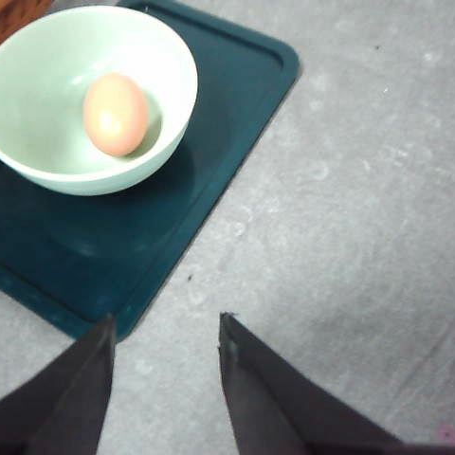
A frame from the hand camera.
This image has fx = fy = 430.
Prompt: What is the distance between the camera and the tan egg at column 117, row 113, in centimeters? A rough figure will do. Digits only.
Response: 28

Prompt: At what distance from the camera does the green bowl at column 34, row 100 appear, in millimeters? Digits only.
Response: 296

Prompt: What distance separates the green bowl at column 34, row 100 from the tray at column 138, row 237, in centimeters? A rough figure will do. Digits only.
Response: 12

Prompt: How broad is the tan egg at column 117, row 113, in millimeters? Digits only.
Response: 42

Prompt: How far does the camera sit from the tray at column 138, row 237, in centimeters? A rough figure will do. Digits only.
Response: 28

